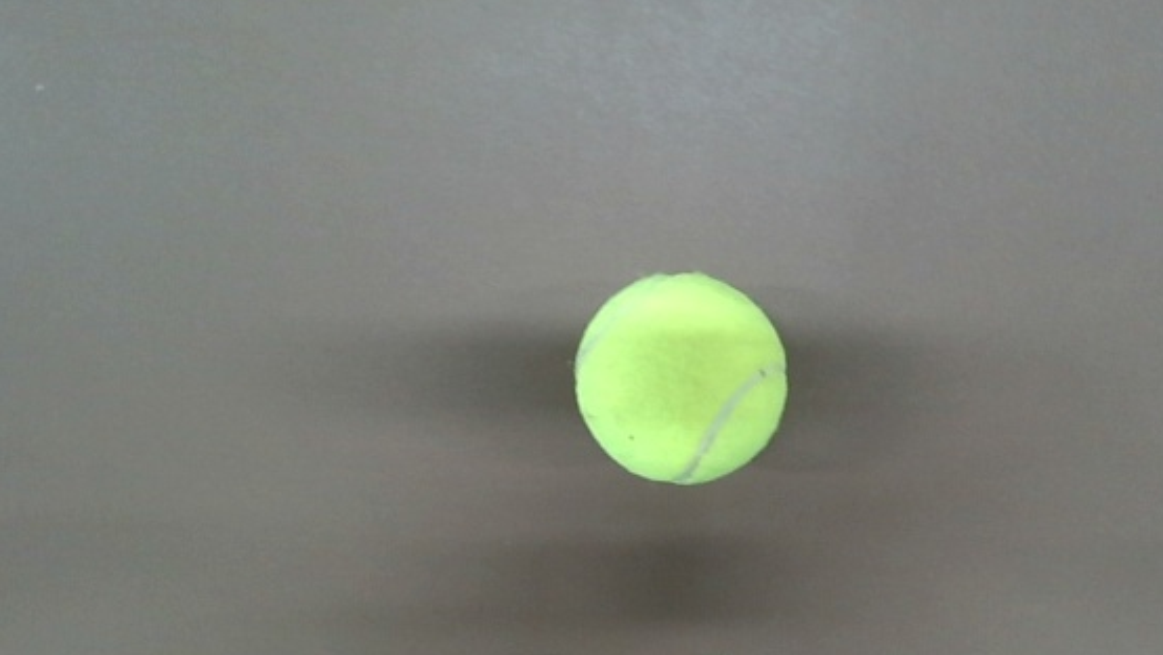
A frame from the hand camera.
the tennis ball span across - 2.5 inches
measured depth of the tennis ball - 9.2 inches
